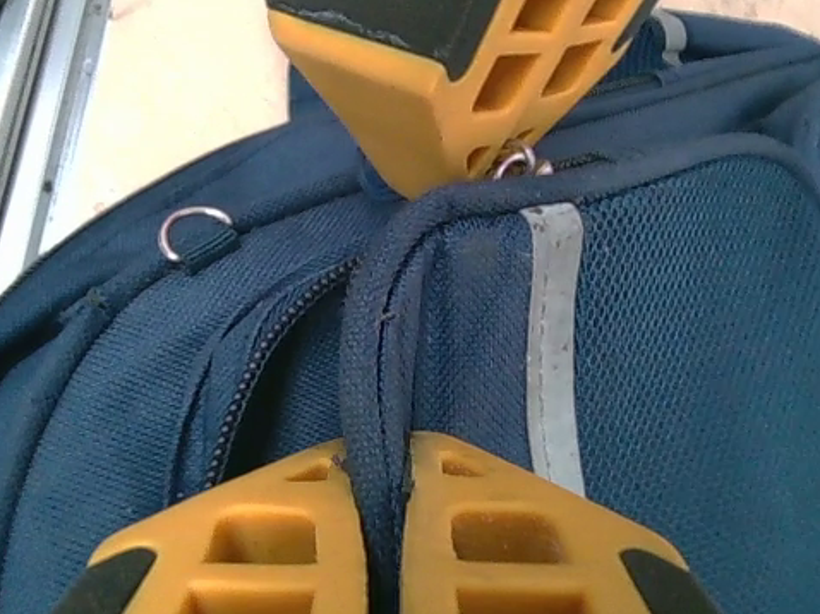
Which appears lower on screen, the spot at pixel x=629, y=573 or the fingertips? the spot at pixel x=629, y=573
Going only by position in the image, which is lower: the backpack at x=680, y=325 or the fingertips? the fingertips
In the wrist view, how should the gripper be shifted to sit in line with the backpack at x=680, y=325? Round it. right 2 inches and up 0 inches
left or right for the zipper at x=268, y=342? left
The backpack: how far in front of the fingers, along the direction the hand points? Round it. 1 inch
